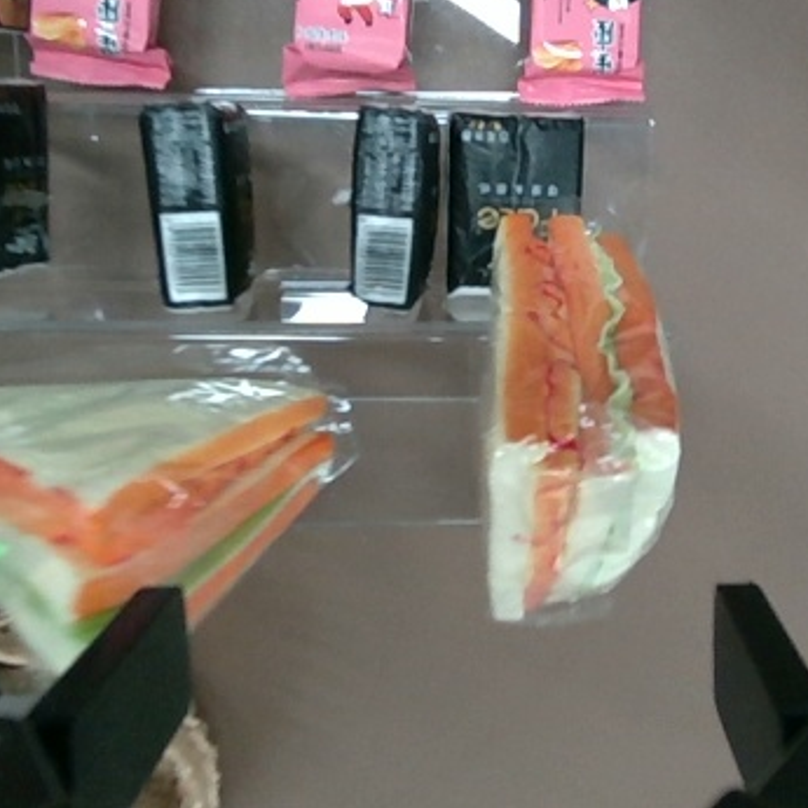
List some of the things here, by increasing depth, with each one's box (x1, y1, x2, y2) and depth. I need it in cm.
1. wrapped sandwich: [487, 213, 679, 621], 23.3 cm
2. black snack package: [141, 103, 253, 307], 31.6 cm
3. black snack package: [351, 108, 440, 309], 32.2 cm
4. black snack package: [447, 112, 583, 293], 35.0 cm

